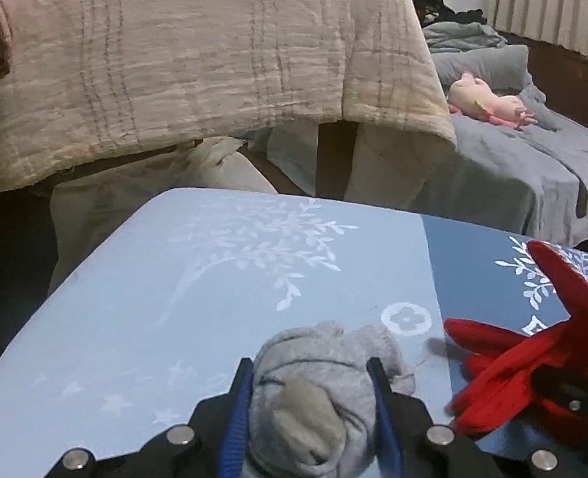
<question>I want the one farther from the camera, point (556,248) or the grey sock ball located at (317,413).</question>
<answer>I think point (556,248).</answer>
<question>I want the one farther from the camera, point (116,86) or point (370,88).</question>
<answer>I think point (370,88).</answer>
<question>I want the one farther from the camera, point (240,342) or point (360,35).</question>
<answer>I think point (360,35).</answer>
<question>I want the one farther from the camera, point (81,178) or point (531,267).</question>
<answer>I think point (81,178).</answer>
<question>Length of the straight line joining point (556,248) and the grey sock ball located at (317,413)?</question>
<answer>I'd say 33.6cm.</answer>
